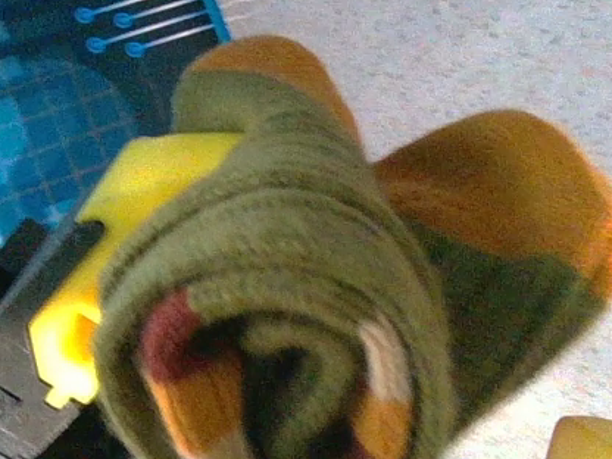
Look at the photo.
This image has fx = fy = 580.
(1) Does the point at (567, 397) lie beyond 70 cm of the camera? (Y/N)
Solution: N
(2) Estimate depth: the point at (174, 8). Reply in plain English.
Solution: Roughly 66 cm.
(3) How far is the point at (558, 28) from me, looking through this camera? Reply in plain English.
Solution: Close to 21 cm.
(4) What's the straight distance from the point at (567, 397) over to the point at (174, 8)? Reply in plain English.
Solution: Best guess: 58 cm.
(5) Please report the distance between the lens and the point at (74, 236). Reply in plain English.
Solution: I'd say 11 cm.
